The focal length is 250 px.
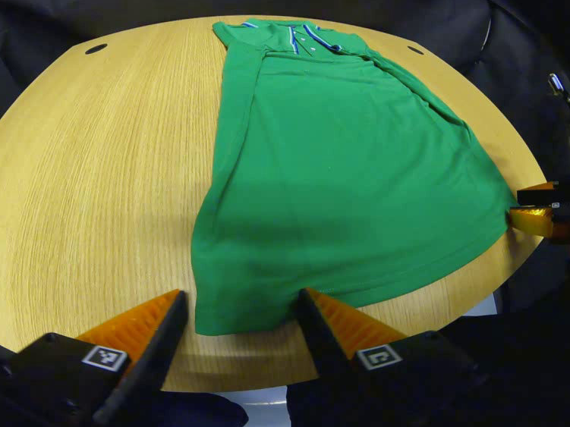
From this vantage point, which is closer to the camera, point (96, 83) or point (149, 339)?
point (149, 339)

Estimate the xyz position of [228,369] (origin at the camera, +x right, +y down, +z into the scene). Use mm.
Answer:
(-29, 108, 115)

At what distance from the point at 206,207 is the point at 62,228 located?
122 millimetres

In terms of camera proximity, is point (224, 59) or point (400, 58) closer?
point (224, 59)

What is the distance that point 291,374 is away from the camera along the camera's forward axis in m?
0.12

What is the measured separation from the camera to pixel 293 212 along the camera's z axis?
6.49 inches

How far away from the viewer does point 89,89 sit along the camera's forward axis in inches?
8.04

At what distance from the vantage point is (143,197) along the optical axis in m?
0.15

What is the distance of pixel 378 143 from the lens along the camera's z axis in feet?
0.69

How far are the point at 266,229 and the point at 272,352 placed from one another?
9.0 centimetres

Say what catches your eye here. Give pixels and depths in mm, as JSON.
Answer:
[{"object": "green shirt", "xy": [347, 167], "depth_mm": 192}, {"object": "pale wooden table", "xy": [81, 174], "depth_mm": 152}]

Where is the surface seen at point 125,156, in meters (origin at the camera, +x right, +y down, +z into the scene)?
(-0.133, -0.054, 0.167)

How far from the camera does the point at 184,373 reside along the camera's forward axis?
0.355 feet

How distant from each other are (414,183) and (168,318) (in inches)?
8.58

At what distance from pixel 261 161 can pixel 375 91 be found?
0.21 metres

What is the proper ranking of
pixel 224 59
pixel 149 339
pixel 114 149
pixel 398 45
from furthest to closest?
pixel 398 45
pixel 224 59
pixel 114 149
pixel 149 339

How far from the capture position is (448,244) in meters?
0.18

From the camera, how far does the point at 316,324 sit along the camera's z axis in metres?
0.11
